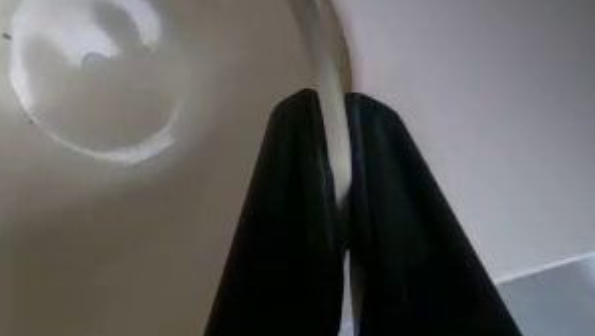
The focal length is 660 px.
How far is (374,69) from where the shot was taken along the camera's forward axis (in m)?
0.22

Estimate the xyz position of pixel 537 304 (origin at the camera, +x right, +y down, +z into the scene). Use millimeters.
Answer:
(208, 118, 584)

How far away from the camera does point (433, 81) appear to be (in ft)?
0.71

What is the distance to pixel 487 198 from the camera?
21.0 centimetres

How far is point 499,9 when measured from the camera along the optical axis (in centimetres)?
21.4

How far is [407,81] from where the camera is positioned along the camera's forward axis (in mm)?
217

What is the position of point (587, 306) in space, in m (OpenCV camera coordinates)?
(0.248, 0.118, 0.573)

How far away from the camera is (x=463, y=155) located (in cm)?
21.3

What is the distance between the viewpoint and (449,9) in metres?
0.22

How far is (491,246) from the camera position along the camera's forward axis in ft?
0.68

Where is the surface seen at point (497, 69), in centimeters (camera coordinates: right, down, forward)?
(6.4, -3.2, 21.2)

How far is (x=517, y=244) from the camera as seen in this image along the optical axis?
20.7 centimetres
